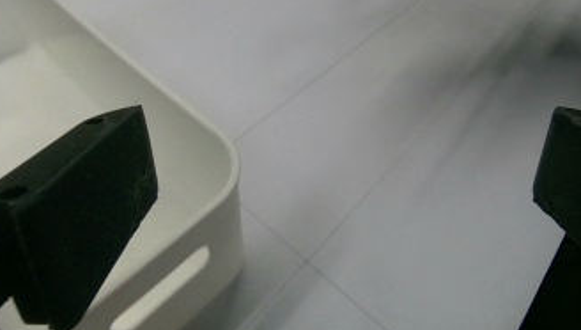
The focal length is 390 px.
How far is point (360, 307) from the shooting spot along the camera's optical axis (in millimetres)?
205

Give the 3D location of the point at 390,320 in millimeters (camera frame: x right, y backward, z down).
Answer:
(53, -201, 82)

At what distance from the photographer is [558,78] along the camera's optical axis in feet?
1.00

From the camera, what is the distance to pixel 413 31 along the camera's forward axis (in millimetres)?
337

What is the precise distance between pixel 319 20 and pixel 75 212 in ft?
1.04

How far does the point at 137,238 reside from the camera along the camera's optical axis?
8.90 inches

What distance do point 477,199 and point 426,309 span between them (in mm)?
82

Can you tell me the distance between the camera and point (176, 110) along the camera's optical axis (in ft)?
0.54

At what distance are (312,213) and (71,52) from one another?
17.6 cm

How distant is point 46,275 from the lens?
0.06 m

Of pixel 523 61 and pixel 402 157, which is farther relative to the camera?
pixel 523 61

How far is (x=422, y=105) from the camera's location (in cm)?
28.6

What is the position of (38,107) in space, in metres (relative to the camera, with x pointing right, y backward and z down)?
(-0.175, -0.280, -0.040)

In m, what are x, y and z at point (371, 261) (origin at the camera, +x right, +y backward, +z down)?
(0.046, -0.219, 0.055)

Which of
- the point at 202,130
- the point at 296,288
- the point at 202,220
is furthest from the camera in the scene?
the point at 296,288

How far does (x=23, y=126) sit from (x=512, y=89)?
36.2 cm

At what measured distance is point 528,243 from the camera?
0.735 feet

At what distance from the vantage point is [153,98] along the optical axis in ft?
0.57

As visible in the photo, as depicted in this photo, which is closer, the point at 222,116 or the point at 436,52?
the point at 222,116

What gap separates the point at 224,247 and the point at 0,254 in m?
0.11

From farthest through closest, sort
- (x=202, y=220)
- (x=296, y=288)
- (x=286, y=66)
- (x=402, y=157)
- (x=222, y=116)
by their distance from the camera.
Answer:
(x=286, y=66), (x=222, y=116), (x=402, y=157), (x=296, y=288), (x=202, y=220)

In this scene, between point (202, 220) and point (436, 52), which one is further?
point (436, 52)

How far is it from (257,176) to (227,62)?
0.11 meters
